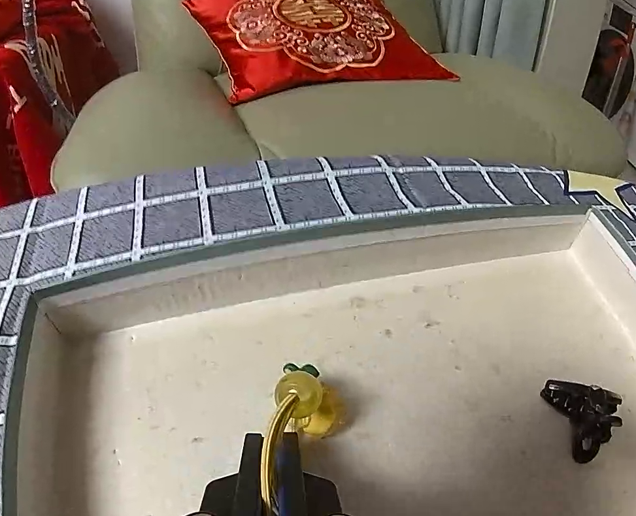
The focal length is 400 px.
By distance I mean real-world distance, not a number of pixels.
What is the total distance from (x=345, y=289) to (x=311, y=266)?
0.021 meters

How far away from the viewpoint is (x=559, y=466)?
122 mm

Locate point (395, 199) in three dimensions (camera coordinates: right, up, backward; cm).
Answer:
(4.7, 3.7, -24.4)

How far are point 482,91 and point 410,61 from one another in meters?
0.140

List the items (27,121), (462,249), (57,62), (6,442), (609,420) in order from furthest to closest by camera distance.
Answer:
(57,62)
(27,121)
(462,249)
(609,420)
(6,442)

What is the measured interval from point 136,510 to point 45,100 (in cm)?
65.1

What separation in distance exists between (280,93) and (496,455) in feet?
1.998

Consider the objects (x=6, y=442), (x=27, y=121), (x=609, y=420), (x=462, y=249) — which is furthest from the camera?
(x=27, y=121)

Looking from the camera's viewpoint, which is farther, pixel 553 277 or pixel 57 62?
pixel 57 62

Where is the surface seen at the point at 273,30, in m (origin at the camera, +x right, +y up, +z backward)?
(-0.065, 0.411, -0.635)

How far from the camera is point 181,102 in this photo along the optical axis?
1.680 feet

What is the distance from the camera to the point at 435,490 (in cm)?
11.5

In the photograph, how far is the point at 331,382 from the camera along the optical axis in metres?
0.144

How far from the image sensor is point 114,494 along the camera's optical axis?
10.5 centimetres

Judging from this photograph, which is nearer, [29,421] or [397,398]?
[29,421]

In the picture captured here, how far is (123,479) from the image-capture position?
0.109 m

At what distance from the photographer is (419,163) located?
0.274m

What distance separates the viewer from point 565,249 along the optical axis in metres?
0.214

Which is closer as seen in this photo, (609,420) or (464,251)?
(609,420)

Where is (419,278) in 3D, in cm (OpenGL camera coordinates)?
(4.8, -0.9, -18.7)

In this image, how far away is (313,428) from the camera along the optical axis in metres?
0.123

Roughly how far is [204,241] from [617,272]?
0.231 metres

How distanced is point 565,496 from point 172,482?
14.7 cm
